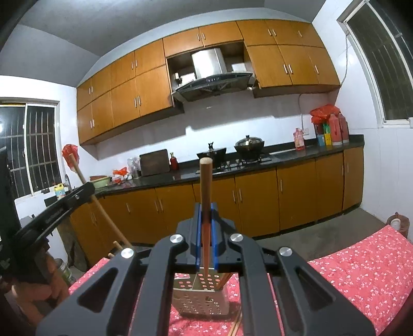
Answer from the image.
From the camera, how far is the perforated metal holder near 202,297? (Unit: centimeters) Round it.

Around 23 centimeters

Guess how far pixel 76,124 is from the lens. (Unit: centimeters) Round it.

Around 178 centimeters

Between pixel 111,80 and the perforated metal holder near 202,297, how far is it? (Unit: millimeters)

Around 2316 millimeters

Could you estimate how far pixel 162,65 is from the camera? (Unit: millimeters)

Around 1476 millimeters

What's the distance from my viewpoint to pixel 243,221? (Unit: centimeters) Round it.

Around 141 centimeters

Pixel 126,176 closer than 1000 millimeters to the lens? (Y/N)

N

